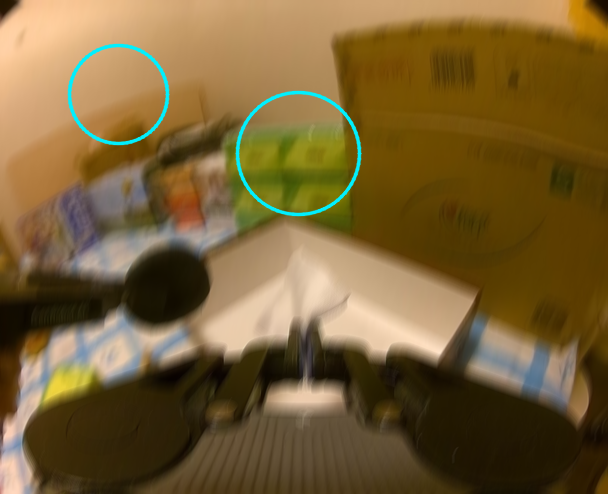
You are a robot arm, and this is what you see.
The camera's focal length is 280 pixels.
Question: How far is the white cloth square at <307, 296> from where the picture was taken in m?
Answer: 0.146 m

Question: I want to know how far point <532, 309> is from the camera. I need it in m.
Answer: 0.292 m

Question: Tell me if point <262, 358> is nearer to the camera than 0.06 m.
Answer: No

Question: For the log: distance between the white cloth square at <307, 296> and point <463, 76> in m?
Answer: 0.295 m

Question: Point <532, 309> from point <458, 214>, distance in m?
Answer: 0.175 m

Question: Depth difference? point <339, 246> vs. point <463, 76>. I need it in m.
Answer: 0.197 m

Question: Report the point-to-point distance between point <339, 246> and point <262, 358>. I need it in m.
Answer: 0.349 m

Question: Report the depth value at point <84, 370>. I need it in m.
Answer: 0.280 m

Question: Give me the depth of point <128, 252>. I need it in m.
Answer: 0.731 m

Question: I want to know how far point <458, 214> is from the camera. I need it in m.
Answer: 0.325 m

